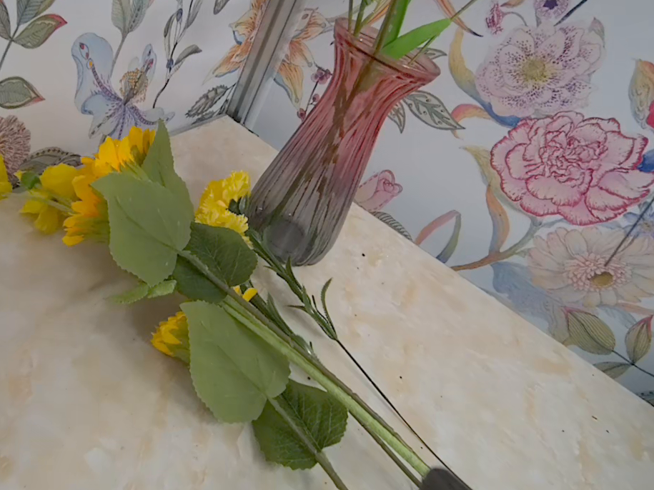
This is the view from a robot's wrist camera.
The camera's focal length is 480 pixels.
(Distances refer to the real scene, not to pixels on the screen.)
How much is the distance from point [265, 225] to point [556, 422]? Reply in plain English. Just about 33.6 centimeters.
How far off is point [587, 191] from whoever took this picture? Reply in plain English. About 70.9 centimeters from the camera.
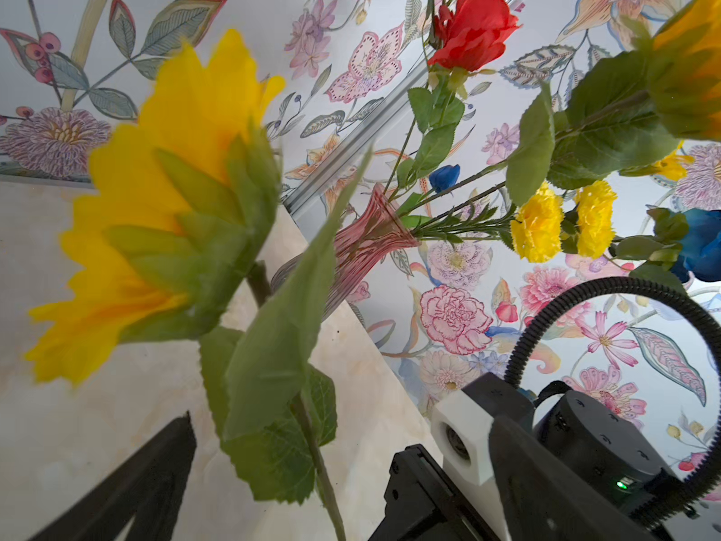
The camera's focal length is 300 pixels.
How much is the distance from point [250, 23] to point [93, 64]? Reply in plain English. Just about 14.7 centimeters.
How far off is point [591, 334] from whoever took this picture? Reply in plain English. About 61.5 centimeters from the camera.
